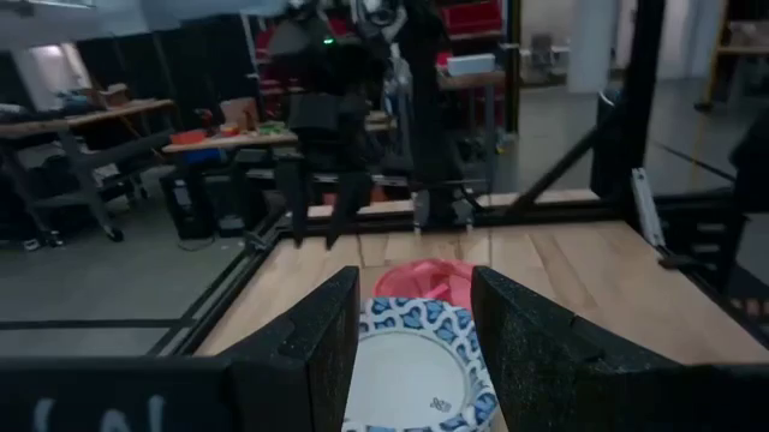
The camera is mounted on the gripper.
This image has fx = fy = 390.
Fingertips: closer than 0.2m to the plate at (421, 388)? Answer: Nope
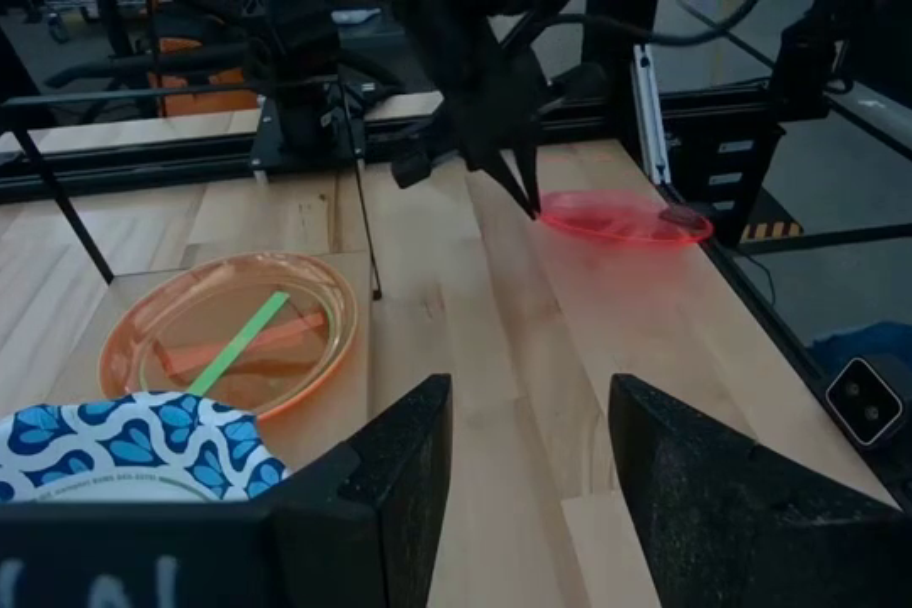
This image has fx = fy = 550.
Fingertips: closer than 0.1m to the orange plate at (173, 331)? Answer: Nope
